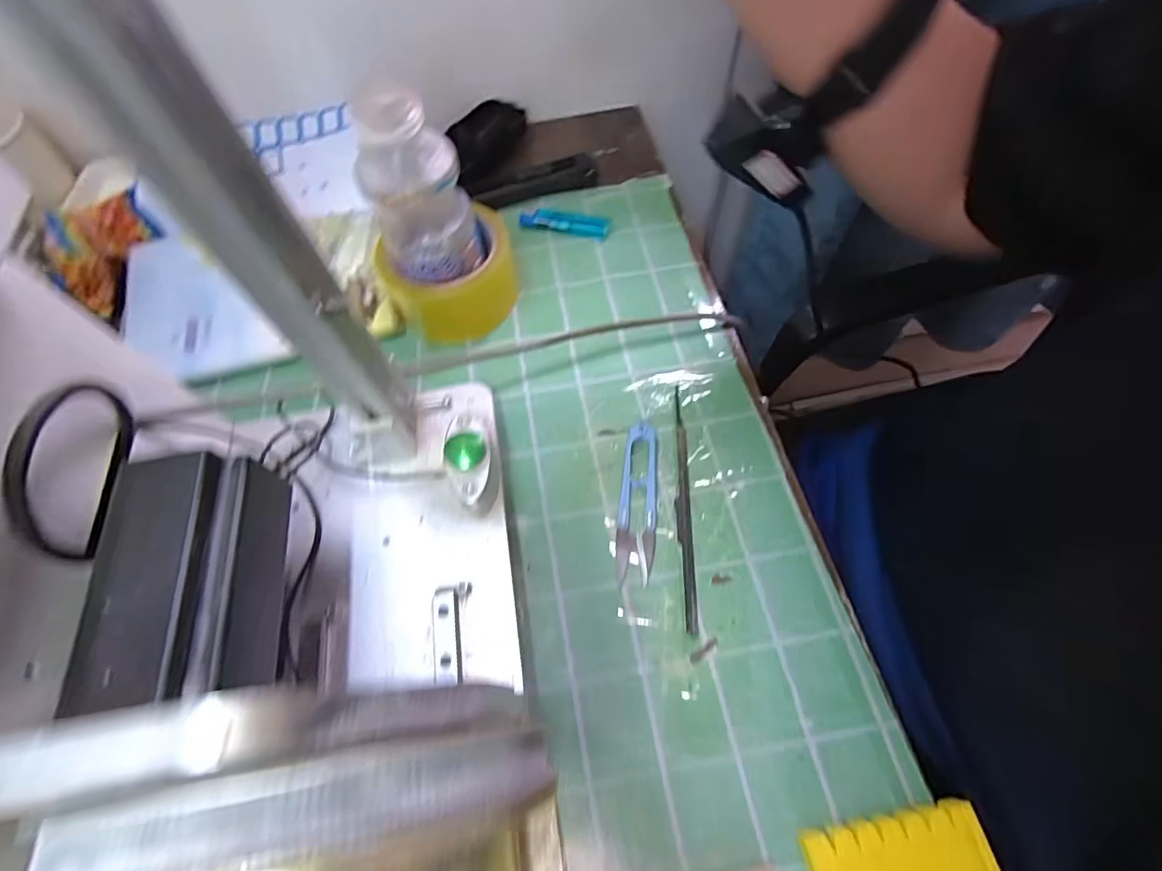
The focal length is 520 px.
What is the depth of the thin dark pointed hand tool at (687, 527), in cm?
32.7
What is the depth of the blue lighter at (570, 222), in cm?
44.6
